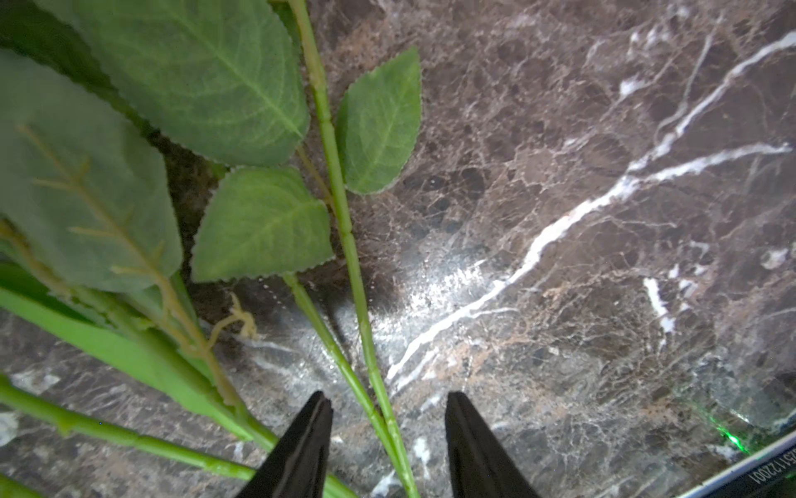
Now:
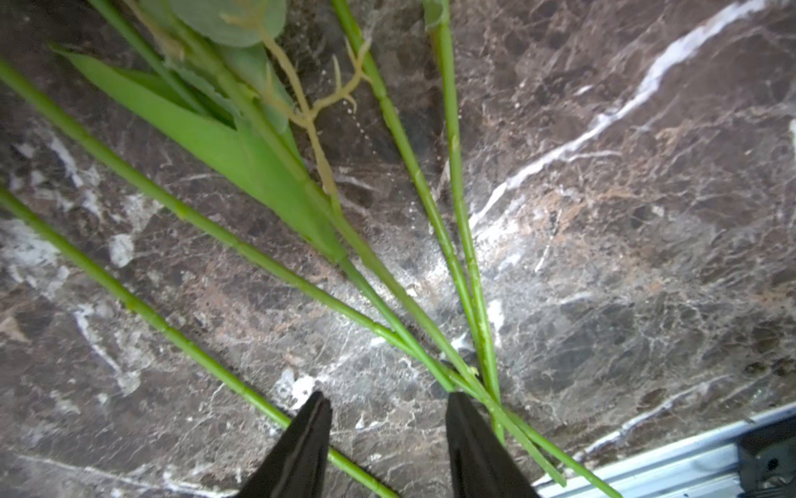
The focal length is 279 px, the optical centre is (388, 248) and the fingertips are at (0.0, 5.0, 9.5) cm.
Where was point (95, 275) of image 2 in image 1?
out of view
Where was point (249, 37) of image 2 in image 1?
[142, 282]
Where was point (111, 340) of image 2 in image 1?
out of view
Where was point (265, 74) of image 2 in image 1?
[161, 304]
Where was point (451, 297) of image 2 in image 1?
[377, 440]
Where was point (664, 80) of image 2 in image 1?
[543, 254]
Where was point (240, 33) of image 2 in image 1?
[132, 280]
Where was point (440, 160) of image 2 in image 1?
[357, 322]
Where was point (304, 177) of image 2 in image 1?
[206, 389]
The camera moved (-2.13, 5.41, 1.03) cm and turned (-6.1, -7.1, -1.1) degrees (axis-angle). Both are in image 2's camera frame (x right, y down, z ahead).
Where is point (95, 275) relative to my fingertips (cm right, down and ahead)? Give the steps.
Same point in image 1: out of view, so can't triangulate
Depth ~ 12.7 cm
Right of the camera = (x - centre x) * depth / focal length = (95 - 388) * 12.7 / 279 = -13.3 cm
Down from the camera = (y - centre y) * depth / focal length = (275 - 248) * 12.7 / 279 = 1.2 cm
From the fingertips = (right, down, depth) - fingertips = (-13.3, 1.2, 12.7) - (0.0, 5.0, 9.5) = (-13.3, -3.8, 3.2) cm
Between the fingers? no
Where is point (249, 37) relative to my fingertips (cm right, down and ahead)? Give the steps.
Same point in image 1: (142, 282)
Lens distortion: small
Without the rotation = (142, 282) rotated by (6.1, 7.1, 1.1) degrees = (199, 246)
Parallax in y = 246 - 37 = 209 px
Pixels from centre = 246 - 248 = -2 px
Depth = (focal length * move down - pixels from centre * move ahead) / parallax = (279 * 5.41 - (-2) * 1.03) / 209 = (1509.39 - (-2.06)) / 209 = 1511.45 / 209 = 7.2 cm
Right of the camera ~ -3.6 cm
Down from the camera ~ -5.1 cm
From the fingertips = (right, down, depth) - fingertips = (-3.6, -5.1, 7.2) - (0.0, 5.0, 9.5) = (-3.6, -10.1, -2.3) cm
Between the fingers? no
